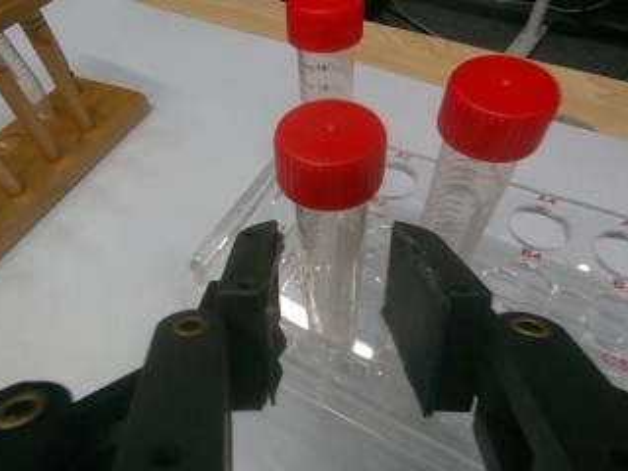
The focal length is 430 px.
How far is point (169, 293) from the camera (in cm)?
20.8
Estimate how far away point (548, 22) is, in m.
1.483
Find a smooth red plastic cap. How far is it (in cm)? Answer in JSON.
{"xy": [324, 22], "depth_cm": 10.9}
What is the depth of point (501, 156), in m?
0.082
